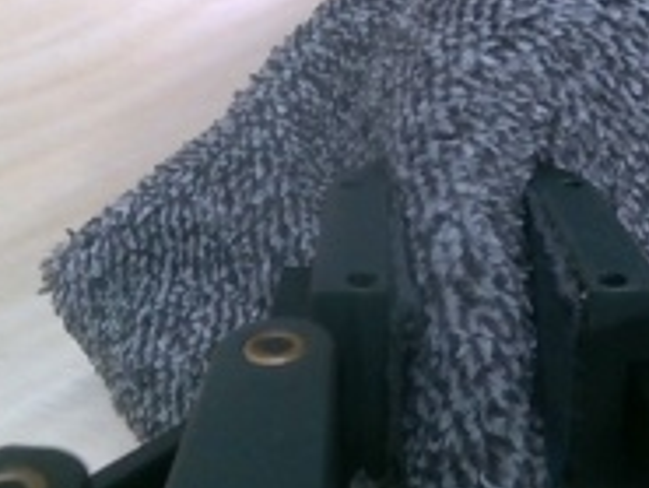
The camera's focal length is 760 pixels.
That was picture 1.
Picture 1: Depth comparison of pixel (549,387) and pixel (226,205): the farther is pixel (226,205).
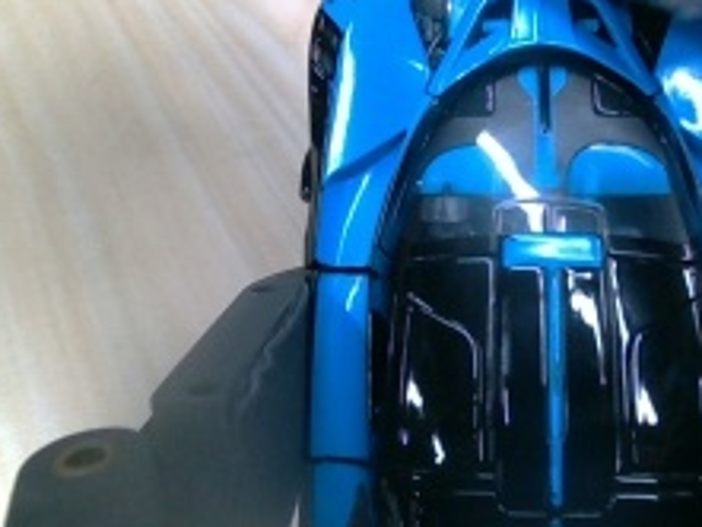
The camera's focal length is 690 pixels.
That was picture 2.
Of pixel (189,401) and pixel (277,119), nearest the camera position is pixel (189,401).
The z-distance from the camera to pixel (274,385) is 7.4 cm.
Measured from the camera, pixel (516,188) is 7.9 cm away.
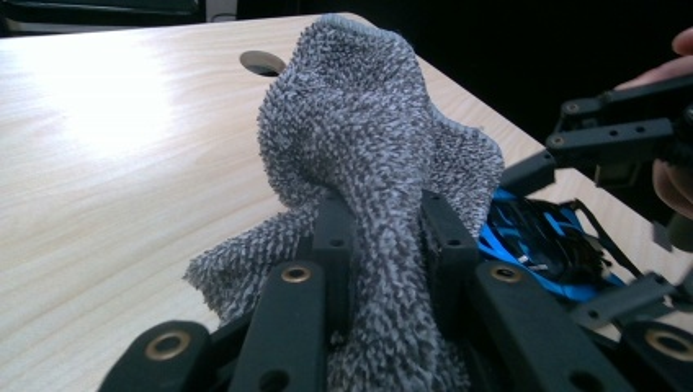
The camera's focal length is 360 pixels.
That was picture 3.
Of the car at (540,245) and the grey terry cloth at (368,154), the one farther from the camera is the car.
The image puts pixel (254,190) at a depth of 25.5 cm.
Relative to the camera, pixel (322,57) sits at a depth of 12.8 cm.
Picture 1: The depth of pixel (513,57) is 8.3 cm.
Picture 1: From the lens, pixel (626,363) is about 6.7 cm away.
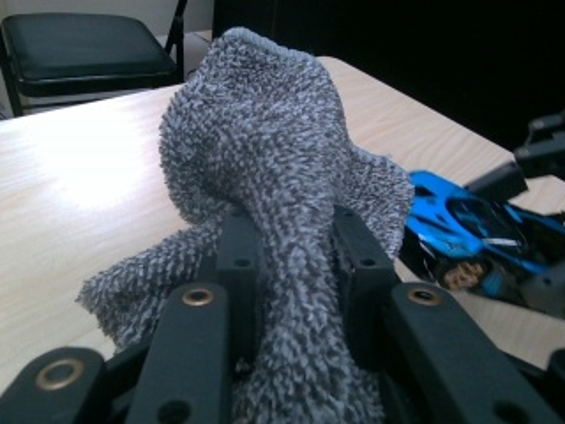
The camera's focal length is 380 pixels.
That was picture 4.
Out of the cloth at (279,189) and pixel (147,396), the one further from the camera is the cloth at (279,189).
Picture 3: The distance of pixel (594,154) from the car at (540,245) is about 6.1 cm.
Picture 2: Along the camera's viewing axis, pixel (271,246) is 22.2 cm out.
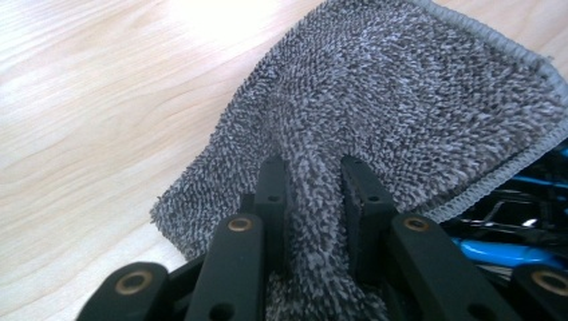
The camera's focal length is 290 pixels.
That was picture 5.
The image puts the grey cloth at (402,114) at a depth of 10.5 cm.
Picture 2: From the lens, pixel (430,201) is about 8.2 cm away.
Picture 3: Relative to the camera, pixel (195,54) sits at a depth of 34.0 cm.
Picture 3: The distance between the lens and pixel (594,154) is 17.1 cm.
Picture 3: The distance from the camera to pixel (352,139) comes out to 9.9 cm.
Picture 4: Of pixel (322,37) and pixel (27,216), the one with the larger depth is pixel (322,37).
